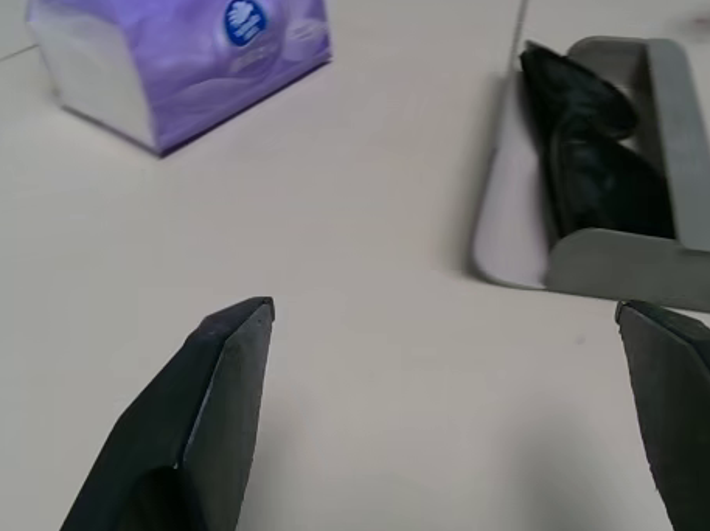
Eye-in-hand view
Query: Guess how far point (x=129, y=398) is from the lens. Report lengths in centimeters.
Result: 18.8cm
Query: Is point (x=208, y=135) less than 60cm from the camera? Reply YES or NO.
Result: YES
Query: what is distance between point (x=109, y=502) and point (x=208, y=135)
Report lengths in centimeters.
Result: 24.7cm
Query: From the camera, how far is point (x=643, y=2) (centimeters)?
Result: 36.8cm
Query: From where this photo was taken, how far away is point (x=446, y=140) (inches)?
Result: 10.8in
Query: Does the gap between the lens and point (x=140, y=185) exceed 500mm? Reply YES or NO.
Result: NO
